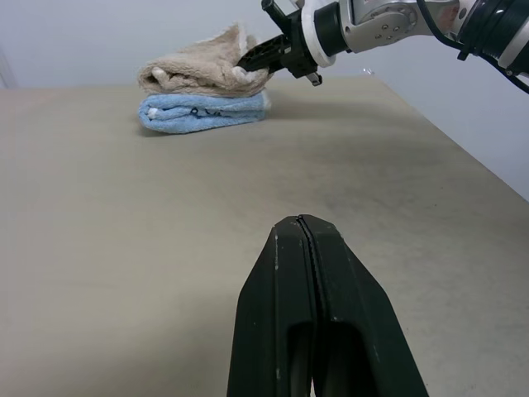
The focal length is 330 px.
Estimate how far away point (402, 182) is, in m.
0.253
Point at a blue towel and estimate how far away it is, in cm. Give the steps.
Location: (171, 113)
Endpoints: (139, 115), (264, 111)
Span in pixels = sqrt((264 - 139)**2 + (115 - 111)**2) = 125 px
Real span ~ 14.0 cm
Distance from the camera = focal length * real span / span in pixels = 330 * 14.0 / 125 = 37.0 cm
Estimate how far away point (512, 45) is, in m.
0.259
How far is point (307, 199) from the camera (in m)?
0.237
